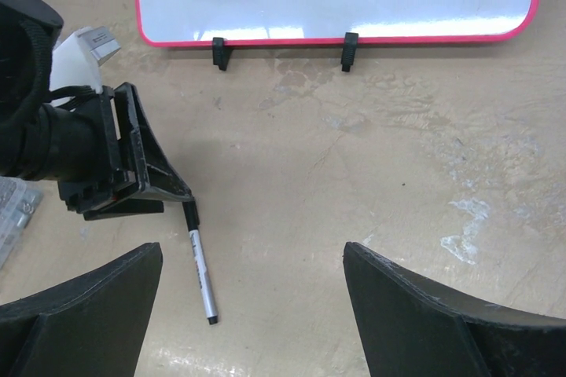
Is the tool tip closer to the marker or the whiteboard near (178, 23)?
The marker.
